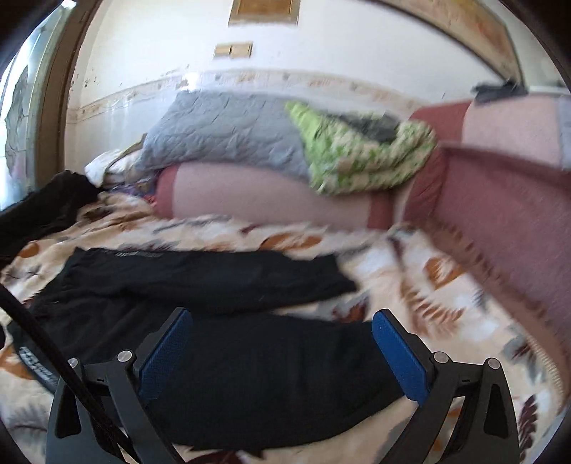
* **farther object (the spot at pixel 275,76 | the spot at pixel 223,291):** the spot at pixel 275,76
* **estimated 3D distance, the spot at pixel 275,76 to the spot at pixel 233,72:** 7.3 in
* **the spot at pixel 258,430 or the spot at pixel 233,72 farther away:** the spot at pixel 233,72
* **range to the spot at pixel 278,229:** 23.1 in
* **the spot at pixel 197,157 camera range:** 24.5 in
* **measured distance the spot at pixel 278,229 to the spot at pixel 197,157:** 13.9 in
